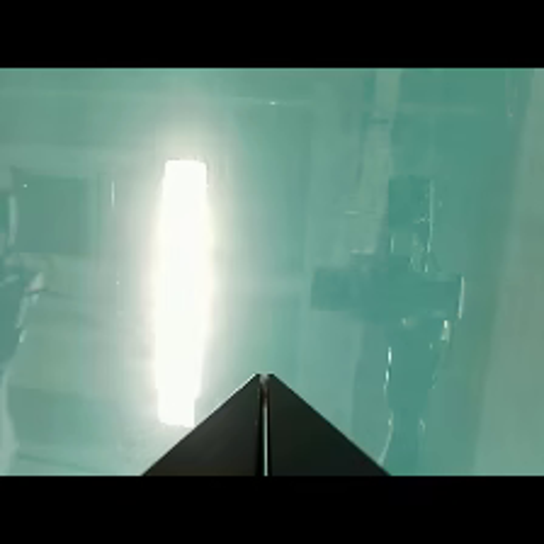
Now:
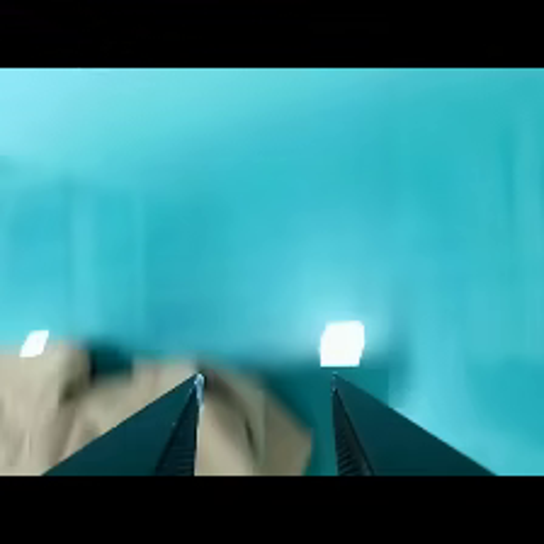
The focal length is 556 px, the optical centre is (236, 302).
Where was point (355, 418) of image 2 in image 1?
on the gripper
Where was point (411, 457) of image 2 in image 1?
on the gripper
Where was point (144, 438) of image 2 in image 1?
on the gripper
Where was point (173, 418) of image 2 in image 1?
on the gripper
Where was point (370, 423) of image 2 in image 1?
on the gripper
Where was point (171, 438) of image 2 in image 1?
on the gripper
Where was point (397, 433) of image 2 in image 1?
on the gripper
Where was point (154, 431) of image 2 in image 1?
on the gripper
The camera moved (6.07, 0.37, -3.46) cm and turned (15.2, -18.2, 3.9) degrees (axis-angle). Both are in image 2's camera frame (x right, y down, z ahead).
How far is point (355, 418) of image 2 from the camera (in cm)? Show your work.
In image 1: it moves with the camera, so can't triangulate
Estimated depth ~ 13.5 cm
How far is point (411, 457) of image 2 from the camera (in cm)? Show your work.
In image 1: it moves with the camera, so can't triangulate
Estimated depth ~ 11.1 cm
